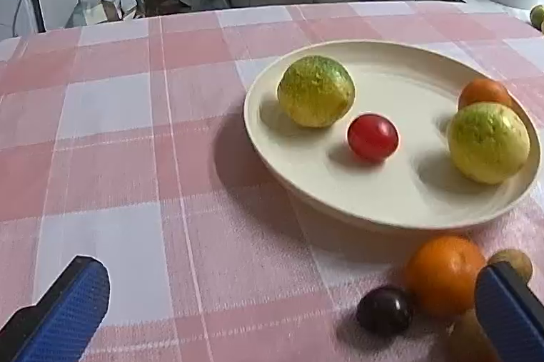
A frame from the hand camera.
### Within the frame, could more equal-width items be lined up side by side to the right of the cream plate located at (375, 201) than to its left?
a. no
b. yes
a

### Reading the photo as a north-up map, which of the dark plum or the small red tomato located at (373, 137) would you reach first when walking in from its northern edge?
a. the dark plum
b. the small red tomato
b

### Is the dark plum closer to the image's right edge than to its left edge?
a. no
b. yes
b

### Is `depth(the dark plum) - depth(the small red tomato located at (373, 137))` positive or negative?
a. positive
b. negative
b

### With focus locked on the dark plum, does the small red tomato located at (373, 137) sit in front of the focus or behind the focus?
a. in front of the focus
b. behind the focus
b

